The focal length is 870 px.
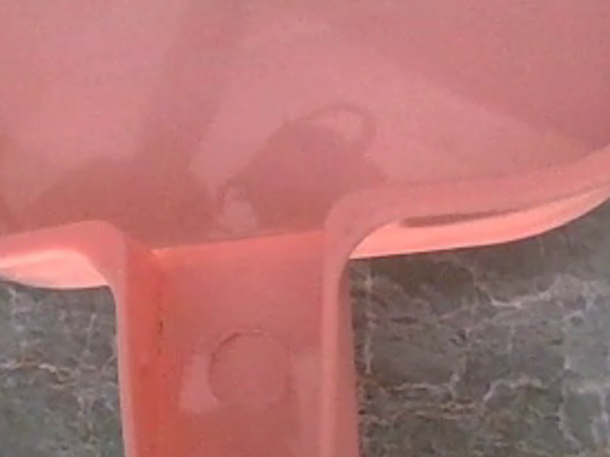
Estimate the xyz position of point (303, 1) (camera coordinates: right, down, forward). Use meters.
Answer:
(0.000, -0.037, 0.142)

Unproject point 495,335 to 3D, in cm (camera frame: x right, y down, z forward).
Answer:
(2.7, 1.5, 12.6)

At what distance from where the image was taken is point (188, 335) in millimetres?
103

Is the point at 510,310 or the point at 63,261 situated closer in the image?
the point at 63,261

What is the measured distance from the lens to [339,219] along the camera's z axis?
3.86 inches

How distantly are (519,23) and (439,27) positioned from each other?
1.2cm

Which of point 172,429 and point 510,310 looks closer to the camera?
point 172,429

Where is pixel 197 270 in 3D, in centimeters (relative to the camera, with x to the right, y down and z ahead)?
(-1.3, 0.5, 10.7)

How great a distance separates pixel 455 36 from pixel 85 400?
0.266 ft

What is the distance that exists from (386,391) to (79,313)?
5.1cm

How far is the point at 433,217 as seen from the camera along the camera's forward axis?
3.87 inches

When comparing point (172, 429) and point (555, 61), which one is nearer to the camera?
point (172, 429)

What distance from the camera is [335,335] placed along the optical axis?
0.095 metres

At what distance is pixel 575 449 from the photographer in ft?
0.397

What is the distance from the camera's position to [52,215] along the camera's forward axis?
140mm

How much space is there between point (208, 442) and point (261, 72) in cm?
6.6

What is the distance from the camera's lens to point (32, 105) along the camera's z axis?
14.5cm

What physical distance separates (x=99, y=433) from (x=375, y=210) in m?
0.064

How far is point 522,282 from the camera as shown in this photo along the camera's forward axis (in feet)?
0.416

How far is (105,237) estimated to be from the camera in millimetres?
102

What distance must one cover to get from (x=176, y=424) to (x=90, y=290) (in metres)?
0.046
